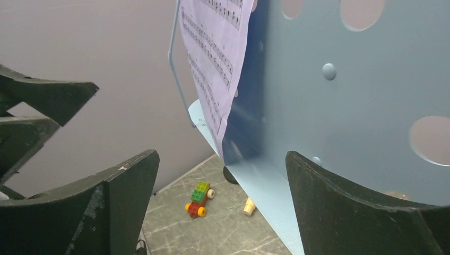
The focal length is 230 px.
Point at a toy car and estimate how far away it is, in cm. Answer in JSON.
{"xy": [204, 193], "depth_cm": 71.6}
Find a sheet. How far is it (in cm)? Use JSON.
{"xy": [213, 18], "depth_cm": 20.9}
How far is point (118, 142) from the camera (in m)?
0.685
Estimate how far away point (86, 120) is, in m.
0.611
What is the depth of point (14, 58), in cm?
48.8
